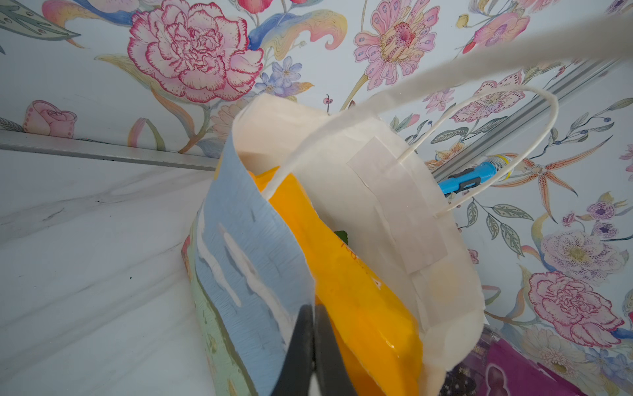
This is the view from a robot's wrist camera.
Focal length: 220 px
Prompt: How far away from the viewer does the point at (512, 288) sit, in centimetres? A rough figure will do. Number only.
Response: 62

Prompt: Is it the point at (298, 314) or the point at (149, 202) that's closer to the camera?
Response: point at (298, 314)

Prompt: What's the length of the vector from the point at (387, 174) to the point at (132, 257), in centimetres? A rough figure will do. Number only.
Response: 32

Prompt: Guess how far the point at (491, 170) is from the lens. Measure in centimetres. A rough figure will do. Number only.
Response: 44

